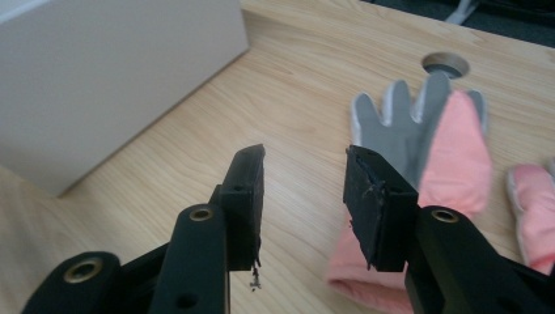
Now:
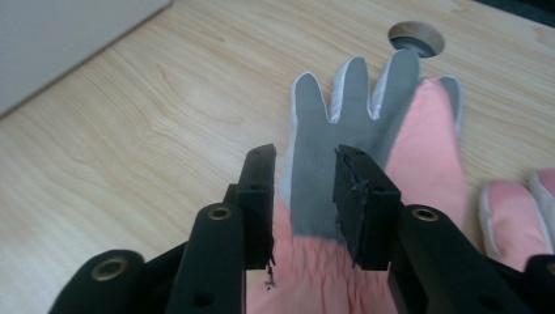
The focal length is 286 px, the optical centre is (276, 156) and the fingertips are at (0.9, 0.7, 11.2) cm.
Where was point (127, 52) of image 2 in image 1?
[221, 85]
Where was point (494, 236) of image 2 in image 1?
[518, 200]
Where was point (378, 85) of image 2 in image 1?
[418, 99]
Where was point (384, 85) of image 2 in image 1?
[422, 99]
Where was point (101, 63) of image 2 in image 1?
[203, 94]
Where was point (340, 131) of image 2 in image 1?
[393, 131]
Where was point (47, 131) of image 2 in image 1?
[173, 141]
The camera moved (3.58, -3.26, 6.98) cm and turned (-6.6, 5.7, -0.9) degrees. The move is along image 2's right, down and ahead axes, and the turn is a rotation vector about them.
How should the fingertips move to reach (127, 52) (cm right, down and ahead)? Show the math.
Same point in image 1: (221, 85)
Lens distortion: small
With the camera's turn undone = (221, 85) rotated by (6.6, -5.7, 0.9) degrees = (190, 45)
Disparity in x = 190 - 127 = 63 px
Pixels from centre = 190 - 276 = -86 px
Depth = (focal length * move right - pixels from centre * move ahead) / disparity = (286 * 3.58 - (-86) * 6.98) / 63 = (1023.88 - (-600.28)) / 63 = 1624.16 / 63 = 25.8 cm
Right of the camera: about -13.7 cm
Down from the camera: about -9.4 cm
From the fingertips = (right, down, depth) - fingertips = (-13.7, -9.4, 25.8) - (0.9, 0.7, 11.2) = (-14.6, -10.1, 14.6) cm
Between the fingers? no
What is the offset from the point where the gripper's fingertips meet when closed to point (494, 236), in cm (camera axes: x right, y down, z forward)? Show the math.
Same point in image 1: (518, 200)
Lens distortion: small
With the camera's turn undone = (518, 200) rotated by (6.6, -5.7, 0.9) degrees = (470, 168)
Disparity in y = 168 - 236 = -68 px
Pixels from centre = 168 - 156 = 12 px
Depth = (focal length * move down - pixels from centre * move ahead) / disparity = (286 * (-3.26) - 12 * 6.98) / (-68) = (-932.36 - 83.76) / (-68) = -1016.12 / (-68) = 14.9 cm
Right of the camera = (x - centre x) * depth / focal length = (494 - 276) * 14.9 / 286 = 11.4 cm
Down from the camera = (y - centre y) * depth / focal length = (236 - 156) * 14.9 / 286 = 4.2 cm
From the fingertips = (right, down, depth) - fingertips = (11.4, 4.2, 14.9) - (0.9, 0.7, 11.2) = (10.5, 3.5, 3.7) cm
Between the fingers? no
